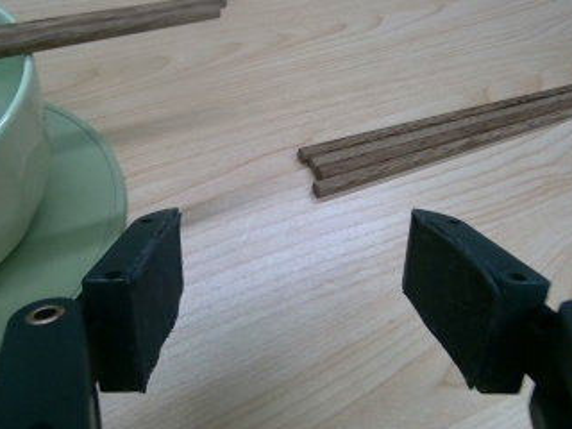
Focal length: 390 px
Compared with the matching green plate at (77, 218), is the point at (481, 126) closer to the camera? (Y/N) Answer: N
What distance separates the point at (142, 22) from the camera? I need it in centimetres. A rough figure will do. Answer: 12 centimetres
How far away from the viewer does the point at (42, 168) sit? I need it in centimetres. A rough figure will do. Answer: 13 centimetres
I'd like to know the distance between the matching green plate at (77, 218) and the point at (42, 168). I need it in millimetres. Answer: 33 millimetres
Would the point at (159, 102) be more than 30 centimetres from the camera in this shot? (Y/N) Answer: N
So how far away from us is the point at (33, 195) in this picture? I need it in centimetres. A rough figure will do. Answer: 13 centimetres
